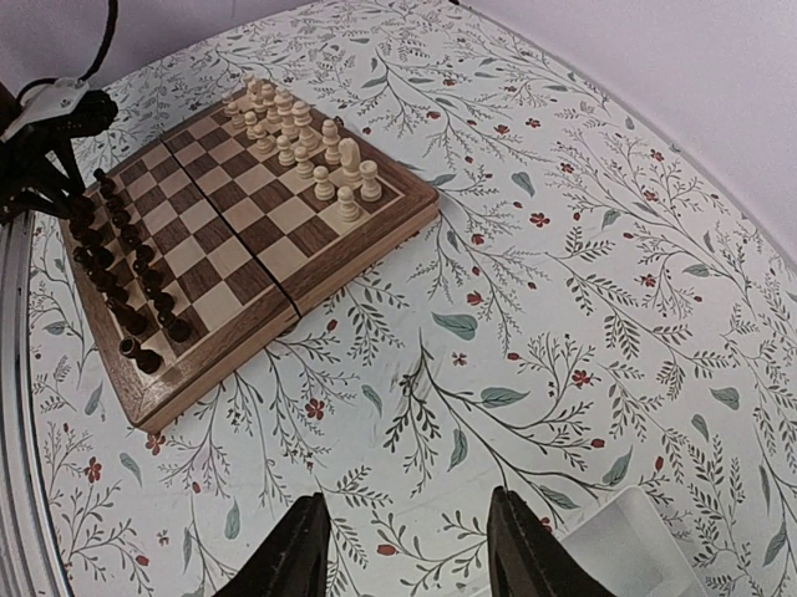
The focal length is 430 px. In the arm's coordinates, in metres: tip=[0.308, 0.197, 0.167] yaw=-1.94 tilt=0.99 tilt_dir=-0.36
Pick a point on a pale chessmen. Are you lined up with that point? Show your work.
Pale chessmen: at (325, 189)
Going straight down, the gripper lands at: (409, 522)
Gap right in the picture ~ -0.059 m
Gap up in the picture ~ 0.237 m
Picture right, in the arm's axes = (cos(yaw), sin(yaw)) = (cos(-1.94), sin(-1.94)) = (-0.361, -0.933)
Picture up, in the arm's axes = (-sin(yaw), cos(yaw)) = (0.933, -0.361)
Move = gap right * picture right + gap up * picture up = -0.059 * (-0.361, -0.933) + 0.237 * (0.933, -0.361) = (0.242, -0.031) m
Target = tip + move = (0.308, 0.197) + (0.242, -0.031) = (0.550, 0.166) m
Length of the move = sqrt(0.242**2 + (-0.031)**2) = 0.244 m
Lined up (within 0.02 m)? 0.244 >= 0.02, so no
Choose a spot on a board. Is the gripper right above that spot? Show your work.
Board: at (253, 251)
Going straight down, the gripper lands at: (409, 522)
Gap right in the picture ~ -0.111 m
Gap up in the picture ~ 0.185 m
Picture right, in the arm's axes = (cos(yaw), sin(yaw)) = (cos(-1.94), sin(-1.94)) = (-0.361, -0.933)
Picture up, in the arm's axes = (-sin(yaw), cos(yaw)) = (0.933, -0.361)
Move = gap right * picture right + gap up * picture up = -0.111 * (-0.361, -0.933) + 0.185 * (0.933, -0.361) = (0.213, 0.037) m
Target = tip + move = (0.308, 0.197) + (0.213, 0.037) = (0.521, 0.234) m
Length of the move = sqrt(0.213**2 + 0.037**2) = 0.216 m
Lined up (within 0.02 m)? 0.216 >= 0.02, so no
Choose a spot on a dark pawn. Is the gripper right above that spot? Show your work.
Dark pawn: at (147, 360)
Going straight down, the gripper lands at: (409, 522)
Gap right in the picture ~ -0.174 m
Gap up in the picture ~ 0.092 m
Picture right, in the arm's axes = (cos(yaw), sin(yaw)) = (cos(-1.94), sin(-1.94)) = (-0.361, -0.933)
Picture up, in the arm's axes = (-sin(yaw), cos(yaw)) = (0.933, -0.361)
Move = gap right * picture right + gap up * picture up = -0.174 * (-0.361, -0.933) + 0.092 * (0.933, -0.361) = (0.149, 0.129) m
Target = tip + move = (0.308, 0.197) + (0.149, 0.129) = (0.457, 0.326) m
Length of the move = sqrt(0.149**2 + 0.129**2) = 0.197 m
Lined up (within 0.02 m)? 0.197 >= 0.02, so no
